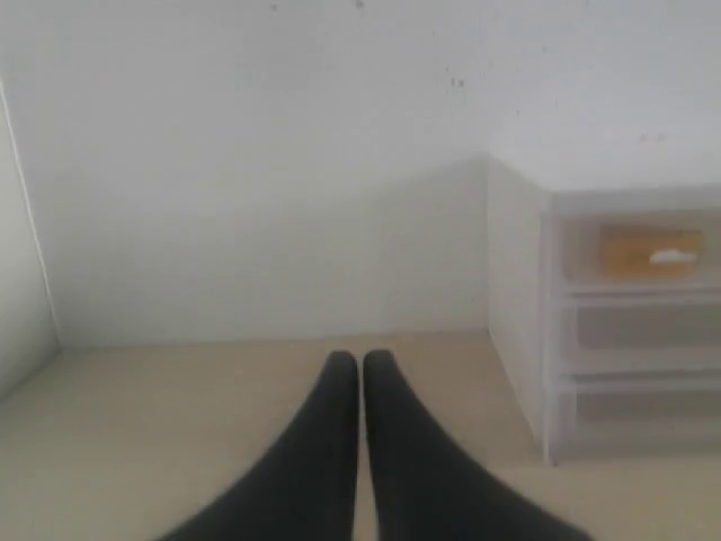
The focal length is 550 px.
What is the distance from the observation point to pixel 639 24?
58.3cm

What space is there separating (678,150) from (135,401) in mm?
613

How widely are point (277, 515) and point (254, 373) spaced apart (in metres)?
0.608

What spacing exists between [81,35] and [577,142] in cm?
56.7

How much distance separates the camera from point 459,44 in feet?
1.973

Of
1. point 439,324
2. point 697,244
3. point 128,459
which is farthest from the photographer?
point 439,324

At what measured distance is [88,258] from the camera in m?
0.708

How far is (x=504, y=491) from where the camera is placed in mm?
67

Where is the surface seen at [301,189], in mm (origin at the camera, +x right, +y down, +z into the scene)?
(-68, -66, 660)

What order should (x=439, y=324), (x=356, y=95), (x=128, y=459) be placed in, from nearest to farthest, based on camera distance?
1. (x=128, y=459)
2. (x=356, y=95)
3. (x=439, y=324)

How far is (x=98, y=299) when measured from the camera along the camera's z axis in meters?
0.724

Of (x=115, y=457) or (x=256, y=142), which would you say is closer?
(x=115, y=457)

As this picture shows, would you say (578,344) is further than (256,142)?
No

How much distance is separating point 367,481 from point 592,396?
1.364 ft

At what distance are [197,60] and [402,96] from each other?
23.3 cm

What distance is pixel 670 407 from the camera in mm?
460

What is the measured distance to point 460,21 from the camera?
59.5cm

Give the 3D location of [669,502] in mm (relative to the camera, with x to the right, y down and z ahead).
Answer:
(230, 190, 413)

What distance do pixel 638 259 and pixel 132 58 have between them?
21.89 inches

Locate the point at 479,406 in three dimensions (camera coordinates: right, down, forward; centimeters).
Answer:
(11.9, 15.8, 54.8)

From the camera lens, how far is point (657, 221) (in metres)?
0.412

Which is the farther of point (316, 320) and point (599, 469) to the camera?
point (316, 320)

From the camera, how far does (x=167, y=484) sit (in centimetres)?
47.4
